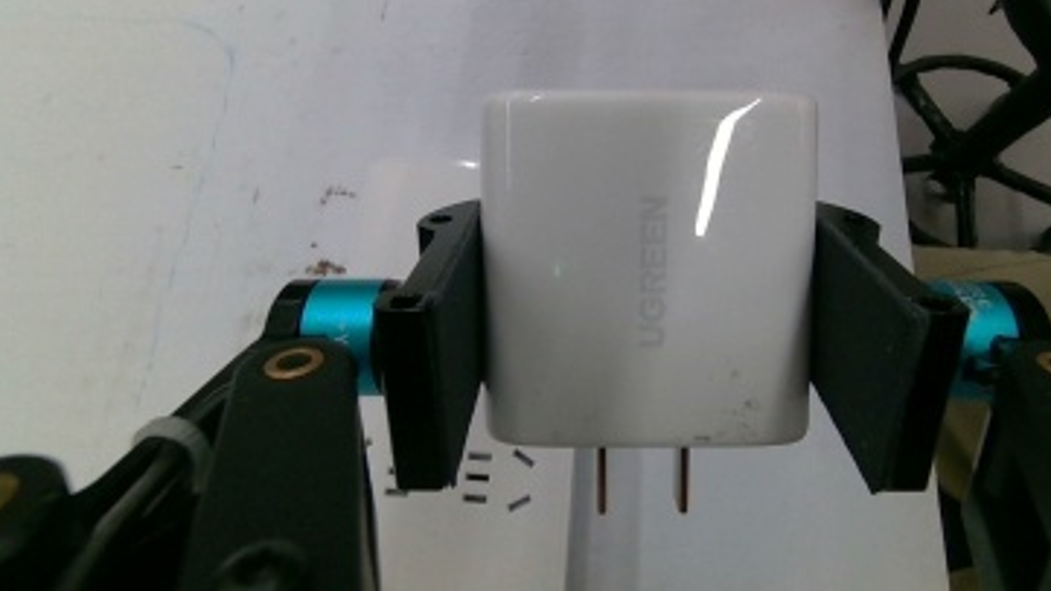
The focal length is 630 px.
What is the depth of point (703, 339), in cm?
8.0
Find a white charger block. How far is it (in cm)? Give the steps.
Location: (650, 187)
Endpoints: (487, 270), (810, 270)
Apparent span = 810 - 487 = 323 px
Real span ~ 4.1 cm
Depth = focal length * real span / apparent span = 630 * 4.1 / 323 = 8.0 cm
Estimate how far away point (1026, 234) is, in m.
0.964
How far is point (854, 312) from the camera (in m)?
0.075
